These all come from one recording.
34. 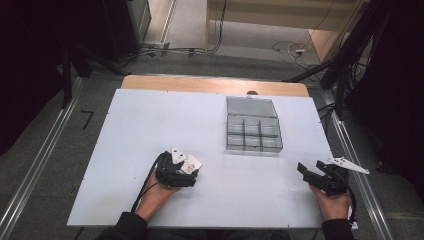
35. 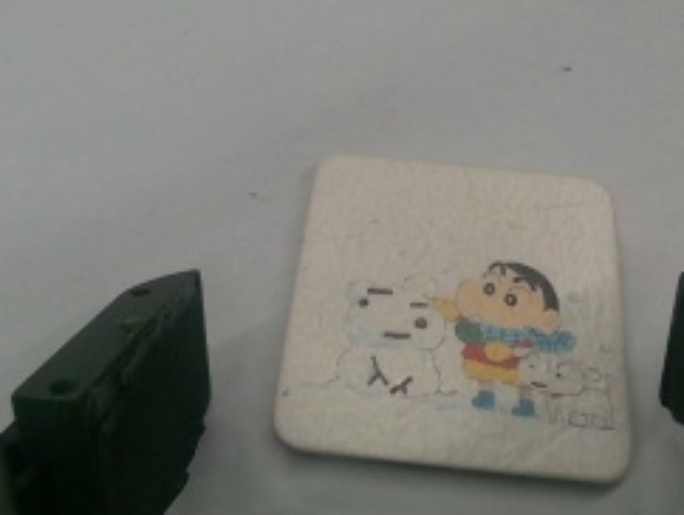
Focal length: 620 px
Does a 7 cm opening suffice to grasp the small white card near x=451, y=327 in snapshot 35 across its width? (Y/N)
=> Y
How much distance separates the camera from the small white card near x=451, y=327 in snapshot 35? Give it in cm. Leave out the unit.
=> 10.6
